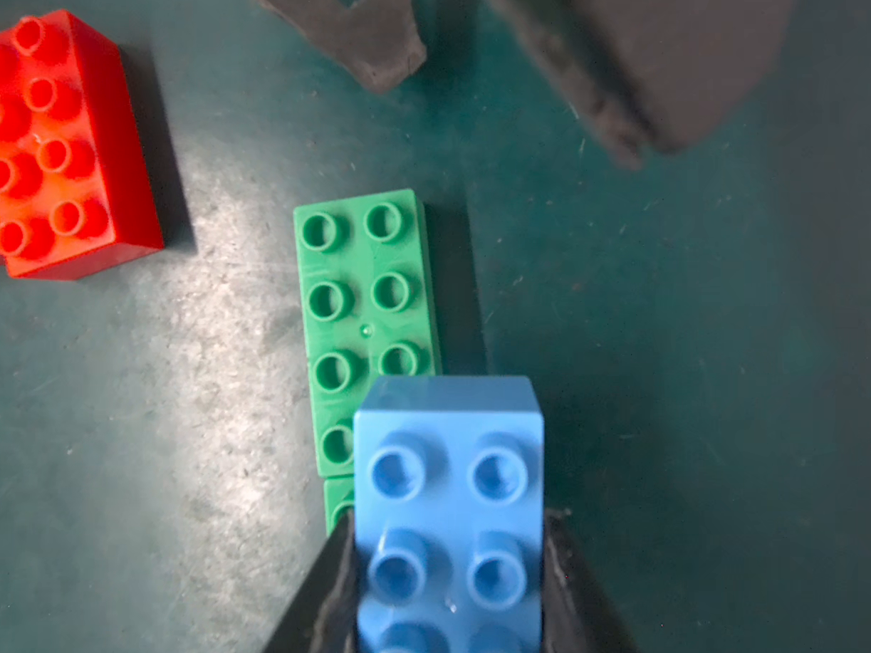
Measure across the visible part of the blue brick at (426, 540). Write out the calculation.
True size ~ 3.0 cm
Edges: (355, 540), (541, 540)
Apparent size = 541 - 355 = 186 px
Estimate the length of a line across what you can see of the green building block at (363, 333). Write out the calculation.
True size ~ 3.4 cm
Edges: (306, 339), (435, 327)
Apparent size = sqrt((435 - 306)**2 + (339 - 327)**2) = 130 px
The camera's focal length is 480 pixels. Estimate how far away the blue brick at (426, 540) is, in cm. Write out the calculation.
Depth = focal length * true size / apparent size = 480 * 3.0 / 186 = 7.7 cm
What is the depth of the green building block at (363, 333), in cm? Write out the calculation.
Depth = focal length * true size / apparent size = 480 * 3.4 / 130 = 12.6 cm
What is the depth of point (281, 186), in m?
0.151
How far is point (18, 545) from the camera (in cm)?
14.9
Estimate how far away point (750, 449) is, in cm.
13.6
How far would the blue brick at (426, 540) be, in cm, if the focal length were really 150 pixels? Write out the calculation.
Depth = focal length * true size / apparent size = 150 * 3.0 / 186 = 2.4 cm
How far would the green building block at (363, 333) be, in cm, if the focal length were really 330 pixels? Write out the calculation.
Depth = focal length * true size / apparent size = 330 * 3.4 / 130 = 8.6 cm
